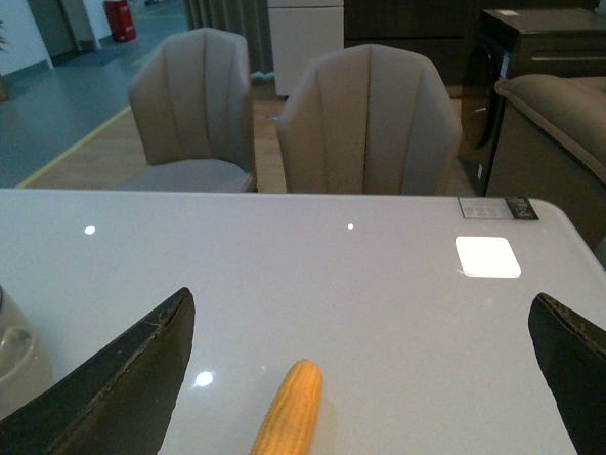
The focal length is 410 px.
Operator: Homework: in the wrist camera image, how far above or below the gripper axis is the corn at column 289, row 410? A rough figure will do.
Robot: down: 27 centimeters
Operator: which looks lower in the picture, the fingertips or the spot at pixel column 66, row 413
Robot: the spot at pixel column 66, row 413
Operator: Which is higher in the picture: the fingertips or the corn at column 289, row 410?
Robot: the fingertips
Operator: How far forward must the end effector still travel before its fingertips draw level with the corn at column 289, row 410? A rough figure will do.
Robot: 16 centimeters
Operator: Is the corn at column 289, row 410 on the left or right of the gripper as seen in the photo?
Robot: left
